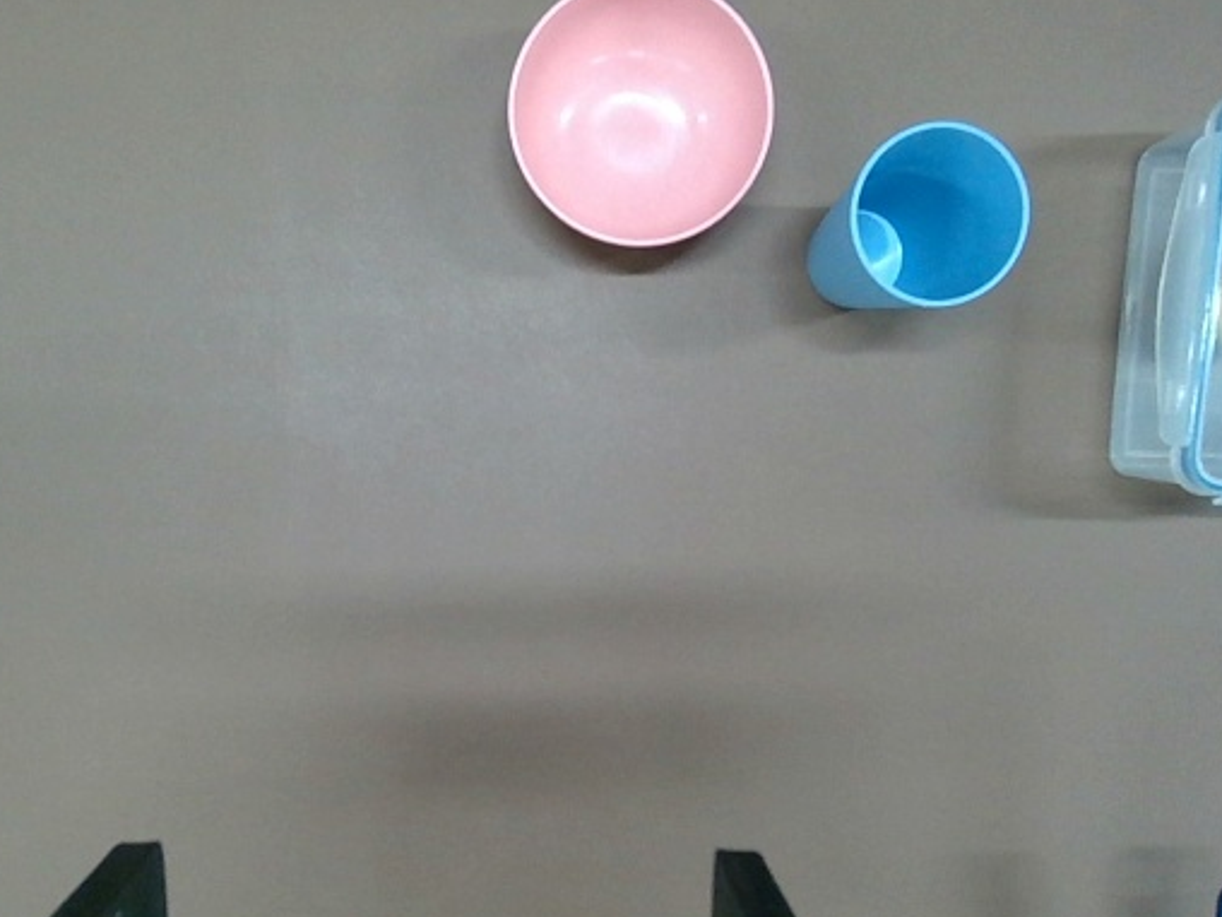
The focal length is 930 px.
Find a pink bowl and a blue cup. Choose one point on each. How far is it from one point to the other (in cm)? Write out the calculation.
Pink bowl: at (638, 95), depth ≈ 51.3 cm
Blue cup: at (927, 227), depth ≈ 50.3 cm
Offset across the image ≈ 17.3 cm
Depth offset = 51.3 − 50.3 = 1.0 cm
Total distance = √(offset across the image² + depth offset²) = √(17.3² + 1.0²) = 17.3 cm
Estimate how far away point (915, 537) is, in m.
0.548
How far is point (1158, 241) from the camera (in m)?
0.520
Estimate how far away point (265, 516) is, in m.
0.544
